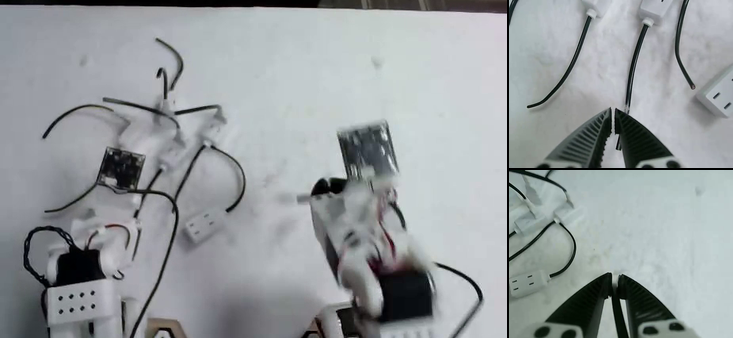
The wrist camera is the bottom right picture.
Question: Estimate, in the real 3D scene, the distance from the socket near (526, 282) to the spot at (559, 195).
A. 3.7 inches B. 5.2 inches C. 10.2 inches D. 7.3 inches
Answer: D.

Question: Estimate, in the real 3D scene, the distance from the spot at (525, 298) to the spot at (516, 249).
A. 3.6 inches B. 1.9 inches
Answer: A.

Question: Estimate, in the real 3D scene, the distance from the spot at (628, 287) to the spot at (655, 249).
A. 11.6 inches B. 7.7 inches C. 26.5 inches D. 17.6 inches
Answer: B.

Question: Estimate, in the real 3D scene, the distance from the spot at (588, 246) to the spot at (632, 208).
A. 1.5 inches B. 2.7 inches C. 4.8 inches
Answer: C.

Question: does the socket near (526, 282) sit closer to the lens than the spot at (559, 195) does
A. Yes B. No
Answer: A.

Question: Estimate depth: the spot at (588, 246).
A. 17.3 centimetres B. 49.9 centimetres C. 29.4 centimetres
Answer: C.

